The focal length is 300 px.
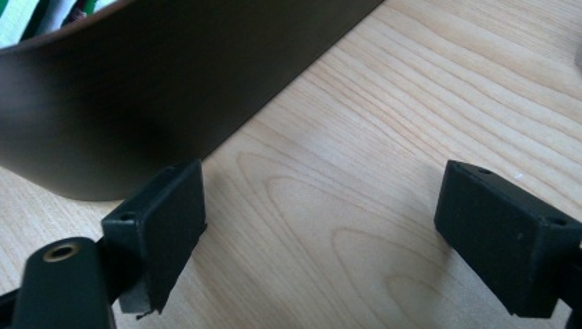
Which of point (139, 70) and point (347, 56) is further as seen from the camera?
point (347, 56)

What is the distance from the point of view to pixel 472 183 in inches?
2.94

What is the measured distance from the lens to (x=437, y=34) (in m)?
0.145

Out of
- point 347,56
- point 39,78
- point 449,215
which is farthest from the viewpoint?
point 347,56

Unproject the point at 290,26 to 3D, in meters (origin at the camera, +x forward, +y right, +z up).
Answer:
(0.103, 0.000, 0.048)

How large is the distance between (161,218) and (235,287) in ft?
0.129

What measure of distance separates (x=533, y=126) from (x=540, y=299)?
0.285 ft

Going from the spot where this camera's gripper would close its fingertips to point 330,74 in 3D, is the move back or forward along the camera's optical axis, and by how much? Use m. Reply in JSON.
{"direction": "forward", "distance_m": 0.020}

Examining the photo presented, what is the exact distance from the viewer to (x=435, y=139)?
0.384 feet

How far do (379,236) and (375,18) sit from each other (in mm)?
112

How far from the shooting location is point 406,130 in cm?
11.9

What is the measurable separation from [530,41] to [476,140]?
7.0cm

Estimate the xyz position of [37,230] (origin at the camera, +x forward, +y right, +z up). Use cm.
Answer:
(10.0, -8.5, -2.3)

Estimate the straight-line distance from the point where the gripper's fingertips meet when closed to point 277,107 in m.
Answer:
0.035

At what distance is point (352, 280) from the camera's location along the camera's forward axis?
0.304ft

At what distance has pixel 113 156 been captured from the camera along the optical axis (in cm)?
8.2

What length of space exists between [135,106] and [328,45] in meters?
0.093

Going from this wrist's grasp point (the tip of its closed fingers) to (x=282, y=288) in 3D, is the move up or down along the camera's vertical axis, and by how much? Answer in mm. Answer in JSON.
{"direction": "down", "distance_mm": 32}

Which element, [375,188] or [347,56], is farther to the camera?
[347,56]

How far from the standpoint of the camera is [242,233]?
100 mm

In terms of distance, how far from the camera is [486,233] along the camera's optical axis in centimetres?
7.0

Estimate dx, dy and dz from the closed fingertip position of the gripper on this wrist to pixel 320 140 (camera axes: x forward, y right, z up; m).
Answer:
(0.004, 0.003, 0.016)

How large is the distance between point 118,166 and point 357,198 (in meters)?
0.077

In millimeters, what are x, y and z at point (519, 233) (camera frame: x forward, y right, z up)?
(61, 47, -14)

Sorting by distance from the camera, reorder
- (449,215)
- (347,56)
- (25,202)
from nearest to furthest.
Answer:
(449,215)
(25,202)
(347,56)

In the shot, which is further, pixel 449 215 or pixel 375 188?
pixel 375 188

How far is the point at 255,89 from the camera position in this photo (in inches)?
4.32
